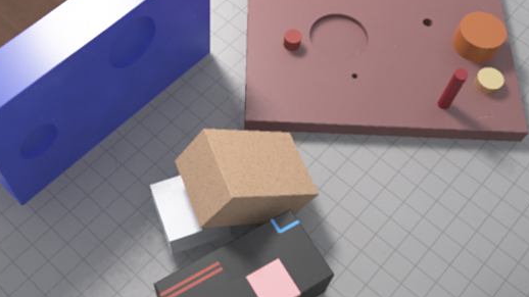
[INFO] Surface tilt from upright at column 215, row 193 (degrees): 34 deg
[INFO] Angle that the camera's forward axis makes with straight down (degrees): 29 deg
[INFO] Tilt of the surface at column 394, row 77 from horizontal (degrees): 0 deg
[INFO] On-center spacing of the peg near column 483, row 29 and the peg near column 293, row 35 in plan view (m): 0.143 metres
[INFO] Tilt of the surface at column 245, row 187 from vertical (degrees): 56 deg
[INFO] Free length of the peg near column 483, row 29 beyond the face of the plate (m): 0.018 metres
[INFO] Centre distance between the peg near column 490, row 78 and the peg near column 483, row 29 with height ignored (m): 0.037 metres
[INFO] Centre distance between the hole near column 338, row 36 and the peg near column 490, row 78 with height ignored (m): 0.117 metres
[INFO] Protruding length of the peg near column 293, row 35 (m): 0.010 metres
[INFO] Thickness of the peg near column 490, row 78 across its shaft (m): 0.019 metres
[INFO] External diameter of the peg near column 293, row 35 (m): 0.013 metres
